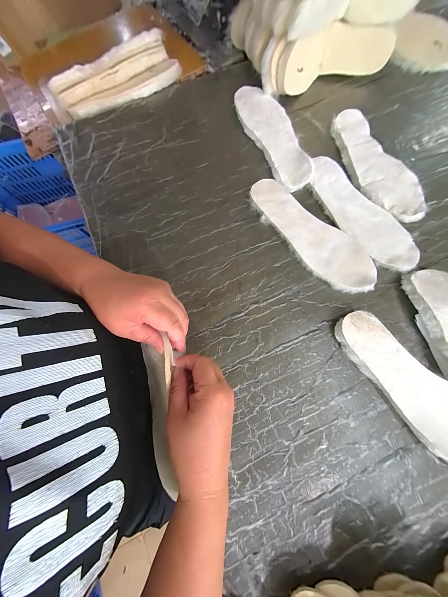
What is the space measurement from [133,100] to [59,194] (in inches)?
28.93

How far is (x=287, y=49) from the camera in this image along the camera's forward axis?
15.07 inches

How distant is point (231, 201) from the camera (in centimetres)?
40.2

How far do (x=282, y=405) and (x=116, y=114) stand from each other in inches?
26.89

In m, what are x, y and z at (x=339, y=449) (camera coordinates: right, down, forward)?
(0.170, 0.221, 0.293)

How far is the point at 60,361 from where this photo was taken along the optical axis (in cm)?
17.4

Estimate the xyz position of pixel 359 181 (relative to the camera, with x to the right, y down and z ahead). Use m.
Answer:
(0.264, -0.227, 0.389)

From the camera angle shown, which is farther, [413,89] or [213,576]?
[413,89]

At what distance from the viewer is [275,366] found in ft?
1.065

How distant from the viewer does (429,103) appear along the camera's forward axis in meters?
0.443

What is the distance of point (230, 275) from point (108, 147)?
1.299 ft

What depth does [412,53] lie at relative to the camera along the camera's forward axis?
455 mm

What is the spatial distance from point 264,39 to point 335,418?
0.712m

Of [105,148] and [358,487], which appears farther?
[105,148]

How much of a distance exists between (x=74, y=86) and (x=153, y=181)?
28.6 centimetres

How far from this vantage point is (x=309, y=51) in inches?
16.02

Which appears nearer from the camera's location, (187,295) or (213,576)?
(213,576)

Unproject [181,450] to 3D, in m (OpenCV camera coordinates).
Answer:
(-0.038, 0.138, 0.181)

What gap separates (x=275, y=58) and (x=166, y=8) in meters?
0.462

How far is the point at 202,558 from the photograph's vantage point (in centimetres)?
16.0

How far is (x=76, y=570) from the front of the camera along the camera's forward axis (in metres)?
0.141

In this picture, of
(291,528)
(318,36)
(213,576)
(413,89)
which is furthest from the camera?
(413,89)

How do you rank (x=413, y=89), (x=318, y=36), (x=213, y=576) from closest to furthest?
(x=213, y=576)
(x=318, y=36)
(x=413, y=89)
